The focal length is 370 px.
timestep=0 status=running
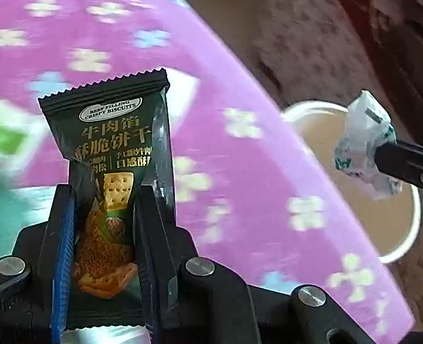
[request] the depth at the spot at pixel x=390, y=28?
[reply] 70.1 centimetres
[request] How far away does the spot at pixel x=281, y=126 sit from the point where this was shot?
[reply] 37.6 centimetres
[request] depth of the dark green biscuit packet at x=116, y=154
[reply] 11.9 centimetres
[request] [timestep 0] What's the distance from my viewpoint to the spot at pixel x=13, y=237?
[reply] 15.9 centimetres
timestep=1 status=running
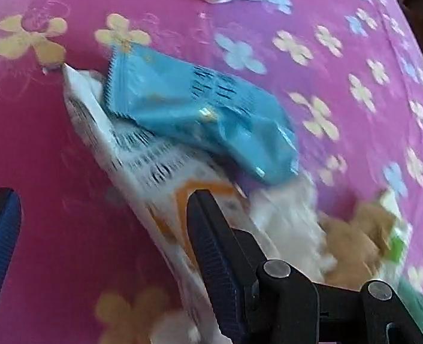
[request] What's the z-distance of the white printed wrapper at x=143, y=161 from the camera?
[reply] 15.8 centimetres
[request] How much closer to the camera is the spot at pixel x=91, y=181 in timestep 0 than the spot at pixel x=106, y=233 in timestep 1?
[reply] 5.3 centimetres
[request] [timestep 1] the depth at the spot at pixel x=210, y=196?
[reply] 11.7 centimetres
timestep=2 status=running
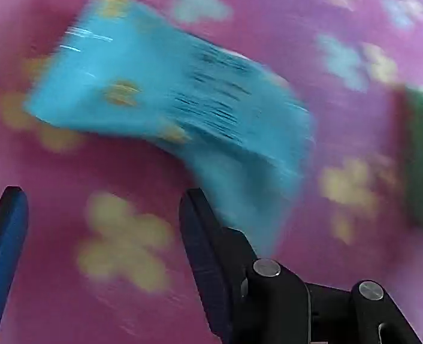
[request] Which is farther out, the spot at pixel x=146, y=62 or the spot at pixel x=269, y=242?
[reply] The spot at pixel x=269, y=242
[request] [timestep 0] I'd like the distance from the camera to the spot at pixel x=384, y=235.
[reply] 54.7 centimetres
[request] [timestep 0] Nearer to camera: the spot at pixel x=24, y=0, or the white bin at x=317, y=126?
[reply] The spot at pixel x=24, y=0
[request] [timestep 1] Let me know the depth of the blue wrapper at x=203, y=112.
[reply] 16.9 centimetres
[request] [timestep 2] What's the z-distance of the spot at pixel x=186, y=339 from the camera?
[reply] 14.5 centimetres
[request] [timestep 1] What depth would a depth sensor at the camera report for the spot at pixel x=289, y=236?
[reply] 15.4 centimetres
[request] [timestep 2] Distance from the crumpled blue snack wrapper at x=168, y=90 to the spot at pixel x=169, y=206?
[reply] 4.8 centimetres
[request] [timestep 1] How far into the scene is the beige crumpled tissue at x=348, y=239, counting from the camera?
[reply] 18.0 centimetres
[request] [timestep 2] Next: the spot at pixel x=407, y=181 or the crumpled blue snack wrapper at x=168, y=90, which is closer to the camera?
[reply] The crumpled blue snack wrapper at x=168, y=90
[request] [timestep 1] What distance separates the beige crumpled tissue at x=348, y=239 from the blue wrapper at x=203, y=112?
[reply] 9.9 centimetres
